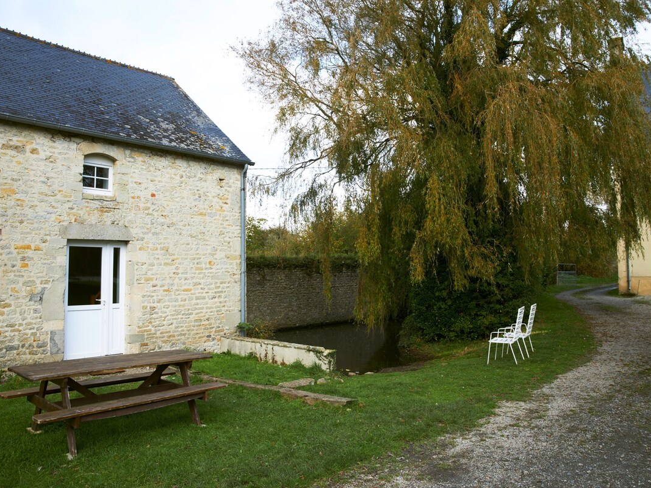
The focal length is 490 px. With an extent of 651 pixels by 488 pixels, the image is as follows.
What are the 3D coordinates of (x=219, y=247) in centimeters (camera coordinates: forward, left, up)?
(959, 204, -7)

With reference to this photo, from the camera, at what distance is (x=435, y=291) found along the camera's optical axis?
1142 centimetres

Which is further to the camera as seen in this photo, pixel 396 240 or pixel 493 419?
pixel 396 240

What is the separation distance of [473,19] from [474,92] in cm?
120

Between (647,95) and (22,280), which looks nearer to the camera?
(22,280)

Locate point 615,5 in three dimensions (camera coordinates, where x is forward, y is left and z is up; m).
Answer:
(8.77, -5.19, 4.27)

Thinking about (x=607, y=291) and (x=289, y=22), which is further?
(x=607, y=291)

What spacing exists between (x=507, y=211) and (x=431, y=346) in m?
3.60

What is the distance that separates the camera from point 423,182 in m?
9.17

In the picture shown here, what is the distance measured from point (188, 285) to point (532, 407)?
617cm

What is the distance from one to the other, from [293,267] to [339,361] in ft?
21.8

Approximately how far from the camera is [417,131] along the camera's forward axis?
29.3ft

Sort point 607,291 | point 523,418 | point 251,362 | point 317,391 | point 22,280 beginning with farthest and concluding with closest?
1. point 607,291
2. point 251,362
3. point 22,280
4. point 317,391
5. point 523,418

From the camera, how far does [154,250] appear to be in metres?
8.65

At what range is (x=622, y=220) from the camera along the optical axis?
9331 mm

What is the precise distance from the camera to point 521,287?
1075 centimetres

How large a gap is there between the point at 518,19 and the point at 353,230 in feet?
17.0

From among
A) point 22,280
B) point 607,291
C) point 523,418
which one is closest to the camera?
point 523,418

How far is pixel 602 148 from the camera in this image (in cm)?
852

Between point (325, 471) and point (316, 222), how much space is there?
6.88 meters

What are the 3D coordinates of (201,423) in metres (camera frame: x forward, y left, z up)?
(4.67, 1.17, -1.69)

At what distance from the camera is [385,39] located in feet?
29.5

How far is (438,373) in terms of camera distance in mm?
7624
